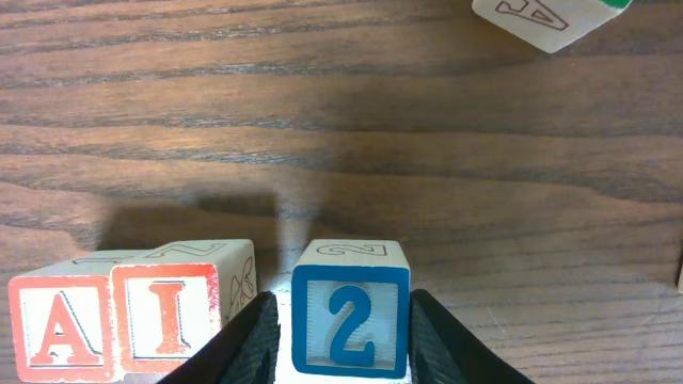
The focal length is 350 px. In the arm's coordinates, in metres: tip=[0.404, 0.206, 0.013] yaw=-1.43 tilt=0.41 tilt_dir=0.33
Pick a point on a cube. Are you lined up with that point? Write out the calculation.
Cube: pixel (184, 288)
Where the gripper would land: (337, 317)
Offset right in the picture ≈ -0.039 m
Offset up in the picture ≈ 0.010 m
Picture right, in the arm's axes = (cos(yaw), sin(yaw)) = (cos(-1.43), sin(-1.43)) = (0.140, -0.990)
Picture up, in the arm's axes = (-sin(yaw), cos(yaw)) = (0.990, 0.140)
Move = offset right · picture right + offset up · picture up = -0.039 · (0.140, -0.990) + 0.010 · (0.990, 0.140) = (0.004, 0.040) m
New position = tip + move = (0.404, 0.206) + (0.004, 0.040) = (0.408, 0.246) m
Distance to move = √(0.004² + 0.040²) = 0.040 m
Lined up (within 0.02 m)? 0.040 ≥ 0.02, so no
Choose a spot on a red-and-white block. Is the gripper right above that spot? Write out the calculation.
Red-and-white block: pixel (120, 310)
Where the gripper would land: (337, 317)
Offset right in the picture ≈ -0.057 m
Offset up in the picture ≈ 0.003 m
Picture right, in the arm's axes = (cos(yaw), sin(yaw)) = (cos(-1.43), sin(-1.43)) = (0.140, -0.990)
Picture up, in the arm's axes = (-sin(yaw), cos(yaw)) = (0.990, 0.140)
Move = offset right · picture right + offset up · picture up = -0.057 · (0.140, -0.990) + 0.003 · (0.990, 0.140) = (-0.005, 0.057) m
New position = tip + move = (0.404, 0.206) + (-0.005, 0.057) = (0.399, 0.263) m
Distance to move = √((-0.005)² + 0.057²) = 0.057 m
Lined up (within 0.02 m)? 0.057 ≥ 0.02, so no
